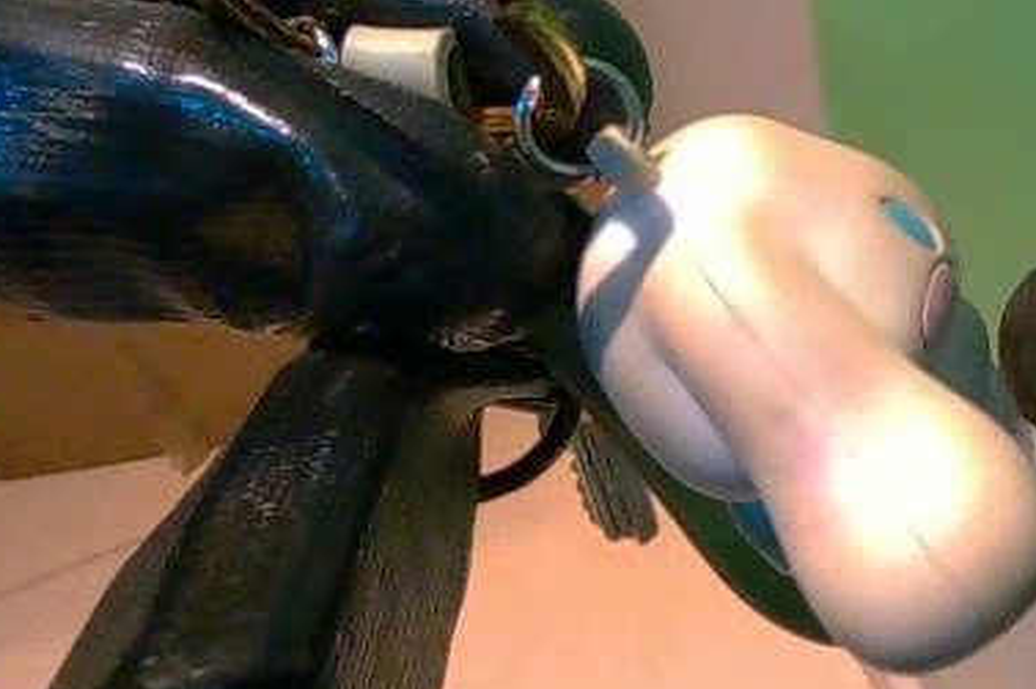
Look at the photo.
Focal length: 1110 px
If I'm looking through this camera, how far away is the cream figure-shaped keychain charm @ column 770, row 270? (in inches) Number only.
3.1
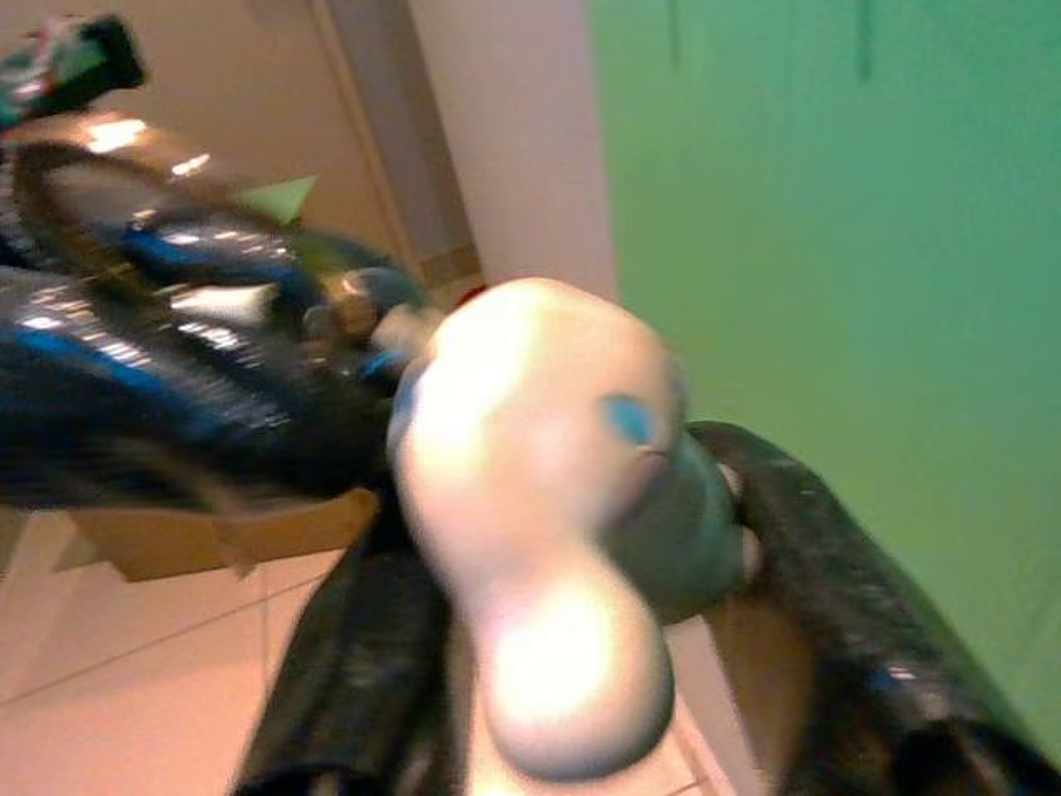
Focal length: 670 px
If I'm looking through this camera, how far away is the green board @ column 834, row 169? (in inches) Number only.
8.5
